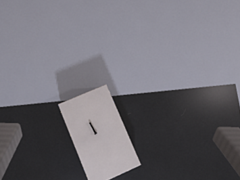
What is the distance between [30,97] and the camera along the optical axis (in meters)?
0.328

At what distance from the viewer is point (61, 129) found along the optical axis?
33.3 cm

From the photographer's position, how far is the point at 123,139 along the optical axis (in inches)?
12.27

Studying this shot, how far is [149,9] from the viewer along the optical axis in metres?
0.390

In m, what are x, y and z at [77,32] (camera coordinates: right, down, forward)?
(-0.084, -0.113, 0.356)

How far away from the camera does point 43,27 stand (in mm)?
344

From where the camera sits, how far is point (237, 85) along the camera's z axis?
1.340 ft

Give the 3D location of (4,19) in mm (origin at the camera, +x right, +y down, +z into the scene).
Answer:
(-224, -137, 330)

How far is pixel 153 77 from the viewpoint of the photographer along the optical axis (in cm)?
37.7

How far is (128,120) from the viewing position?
14.12 inches

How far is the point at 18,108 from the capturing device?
0.321 metres

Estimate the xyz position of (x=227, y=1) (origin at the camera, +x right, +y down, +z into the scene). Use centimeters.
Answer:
(21.7, -18.3, 42.4)
